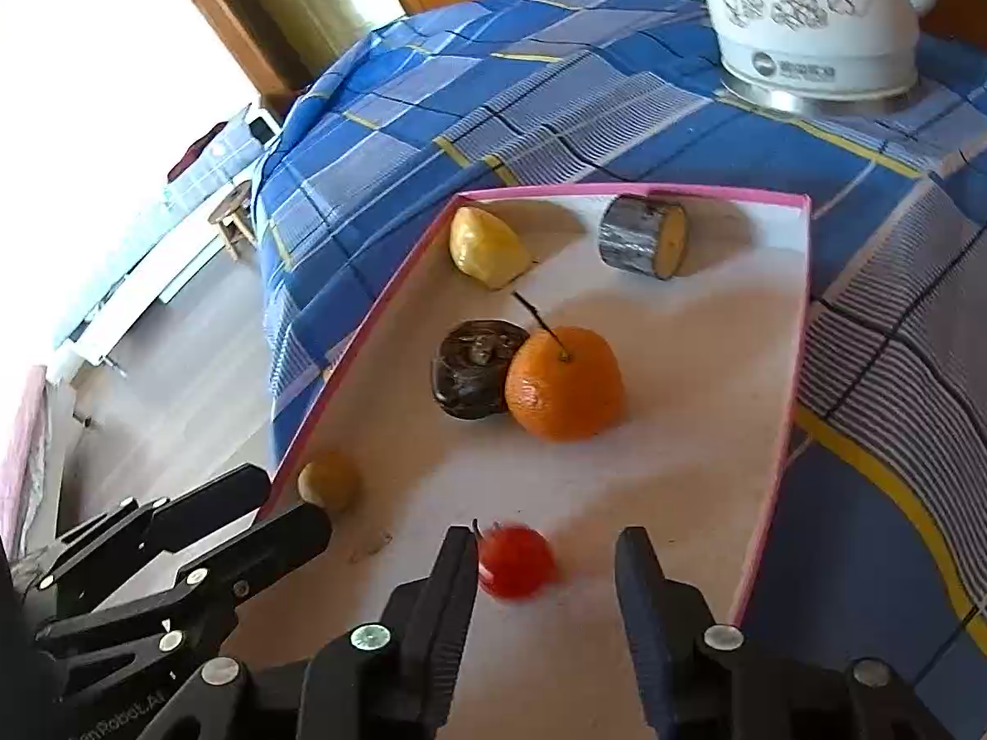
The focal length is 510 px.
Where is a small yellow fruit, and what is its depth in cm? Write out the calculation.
Pixel: (489, 251)
Edge pixels: (461, 270), (507, 225)
Span in the image = √((507 − 461)² + (270 − 225)²) = 64 px
True span ≈ 3.2 cm
Depth = focal length × true span ÷ span in the image = 510 × 3.2 ÷ 64 = 25.5 cm
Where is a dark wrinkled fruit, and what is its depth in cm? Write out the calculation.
Pixel: (471, 362)
Edge pixels: (459, 418), (489, 320)
Span in the image = √((489 − 459)² + (418 − 320)²) = 102 px
True span ≈ 4.3 cm
Depth = focal length × true span ÷ span in the image = 510 × 4.3 ÷ 102 = 21.5 cm
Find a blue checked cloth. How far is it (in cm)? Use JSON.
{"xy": [959, 463], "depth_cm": 13.0}
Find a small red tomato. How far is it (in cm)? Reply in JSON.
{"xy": [517, 564], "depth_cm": 15.6}
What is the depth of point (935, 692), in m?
0.10
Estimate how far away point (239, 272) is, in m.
1.74
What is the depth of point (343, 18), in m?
2.92
